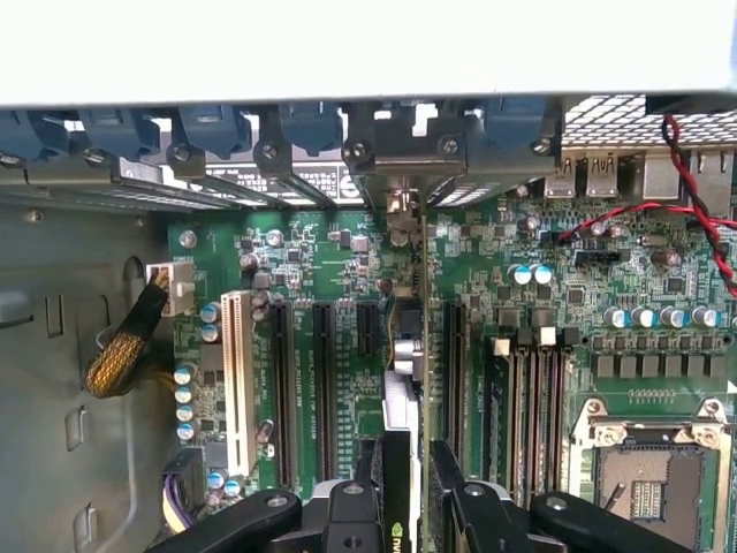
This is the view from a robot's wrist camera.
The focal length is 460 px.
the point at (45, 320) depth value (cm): 14.8
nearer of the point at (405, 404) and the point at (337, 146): point at (337, 146)
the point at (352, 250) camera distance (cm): 21.3
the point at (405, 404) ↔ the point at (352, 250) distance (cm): 9.1
